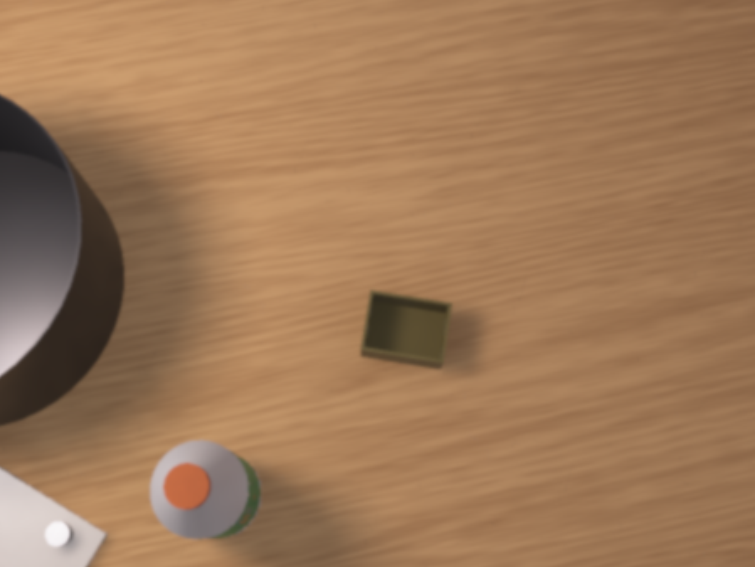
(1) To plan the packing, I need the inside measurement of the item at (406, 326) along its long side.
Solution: 63 millimetres
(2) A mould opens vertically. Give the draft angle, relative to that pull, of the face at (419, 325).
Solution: 90 deg
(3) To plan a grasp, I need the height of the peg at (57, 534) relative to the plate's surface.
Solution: 15 millimetres
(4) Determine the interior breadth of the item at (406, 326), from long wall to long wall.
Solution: 45 millimetres
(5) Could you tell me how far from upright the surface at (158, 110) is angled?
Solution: 90 deg
